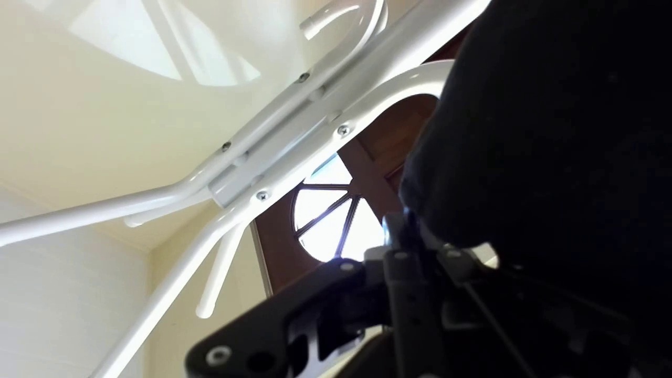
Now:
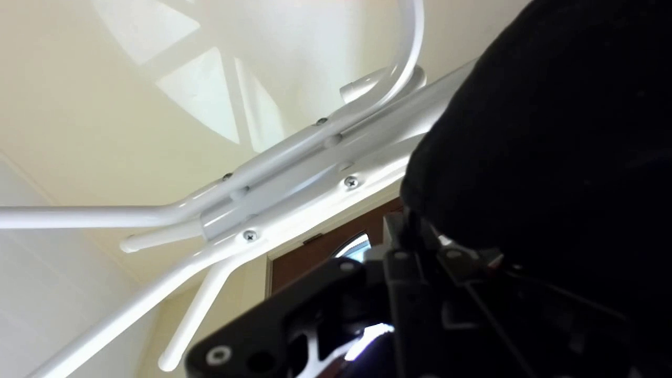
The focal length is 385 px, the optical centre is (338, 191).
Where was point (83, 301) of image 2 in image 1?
[71, 269]
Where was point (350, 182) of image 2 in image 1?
[343, 131]
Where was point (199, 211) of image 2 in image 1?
[207, 182]
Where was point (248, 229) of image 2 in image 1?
[260, 190]
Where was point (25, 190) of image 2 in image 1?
out of view
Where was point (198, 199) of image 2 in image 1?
[203, 172]
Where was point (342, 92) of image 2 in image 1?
[302, 28]
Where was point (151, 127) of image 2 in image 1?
[80, 80]
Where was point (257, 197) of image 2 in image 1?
[258, 159]
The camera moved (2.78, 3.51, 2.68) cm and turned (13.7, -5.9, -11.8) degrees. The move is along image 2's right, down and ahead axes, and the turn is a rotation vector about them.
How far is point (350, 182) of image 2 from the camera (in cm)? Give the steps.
Match in image 1: (343, 131)
Lens distortion: small
With the camera's turn undone = (343, 131) rotated by (-13.7, 5.9, 11.8) degrees = (385, 229)
Shift in y = 229 - 182 = 47 px
Pixels from centre = 229 - 191 = 38 px
Depth = (focal length × move down - pixels from centre × move ahead) / shift = (385 × 3.51 - 38 × 2.68) / 47 = (1351.35 - 101.84) / 47 = 1249.51 / 47 = 26.6 cm
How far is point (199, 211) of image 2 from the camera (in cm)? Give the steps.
Match in image 1: (207, 182)
Lens distortion: small
With the camera's turn undone = (207, 182) rotated by (-13.7, 5.9, 11.8) degrees = (243, 251)
Shift in x = 243 - 199 = 44 px
Pixels from centre = 243 - 338 = -95 px
Depth = (focal length × move right - pixels from centre × move ahead) / shift = (385 × 2.78 - (-95) × 2.68) / 44 = (1070.3 - (-254.6)) / 44 = 1324.9 / 44 = 30.1 cm
